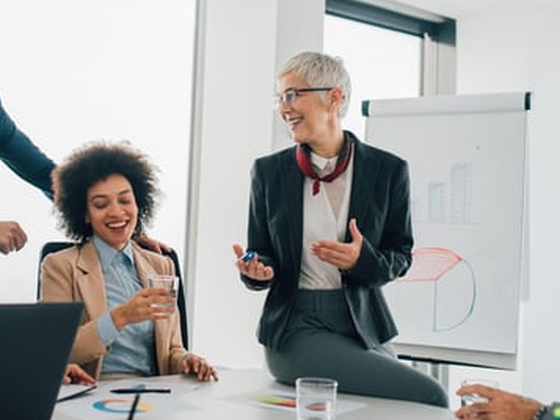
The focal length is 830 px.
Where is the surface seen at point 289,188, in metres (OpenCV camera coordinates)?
(0.03, -0.06, 2.49)

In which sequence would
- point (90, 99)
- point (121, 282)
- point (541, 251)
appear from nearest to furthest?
point (121, 282)
point (90, 99)
point (541, 251)

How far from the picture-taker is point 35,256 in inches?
148

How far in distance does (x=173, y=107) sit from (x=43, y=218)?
92 centimetres

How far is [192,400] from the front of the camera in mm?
1901

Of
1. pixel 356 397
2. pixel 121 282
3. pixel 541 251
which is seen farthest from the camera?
pixel 541 251

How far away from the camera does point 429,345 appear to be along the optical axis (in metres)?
4.11

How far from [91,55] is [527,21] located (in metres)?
2.72

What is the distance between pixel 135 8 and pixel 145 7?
0.06 meters

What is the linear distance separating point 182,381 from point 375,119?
8.46 feet

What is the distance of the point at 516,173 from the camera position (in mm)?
4042

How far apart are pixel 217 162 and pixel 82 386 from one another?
2.26 meters

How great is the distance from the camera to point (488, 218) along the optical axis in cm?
408

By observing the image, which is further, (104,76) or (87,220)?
(104,76)

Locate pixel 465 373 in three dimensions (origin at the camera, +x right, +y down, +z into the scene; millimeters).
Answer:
(1138, 1006, 5191)

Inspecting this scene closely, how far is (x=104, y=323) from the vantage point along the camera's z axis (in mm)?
2139

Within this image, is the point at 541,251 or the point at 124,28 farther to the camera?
the point at 541,251

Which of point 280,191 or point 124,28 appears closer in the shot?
point 280,191

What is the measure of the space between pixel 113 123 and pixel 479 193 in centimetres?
182

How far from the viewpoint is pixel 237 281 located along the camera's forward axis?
3.98 m

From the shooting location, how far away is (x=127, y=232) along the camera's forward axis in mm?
2477

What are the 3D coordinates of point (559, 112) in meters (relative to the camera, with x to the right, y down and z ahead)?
(1.76, -0.62, 5.24)

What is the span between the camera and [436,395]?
6.80 feet
